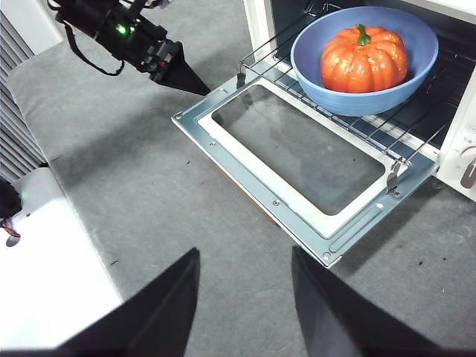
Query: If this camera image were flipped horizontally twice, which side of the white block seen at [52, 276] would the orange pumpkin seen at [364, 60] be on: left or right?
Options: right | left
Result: right
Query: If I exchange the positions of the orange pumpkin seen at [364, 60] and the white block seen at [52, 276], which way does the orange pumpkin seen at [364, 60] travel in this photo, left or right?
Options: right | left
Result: left
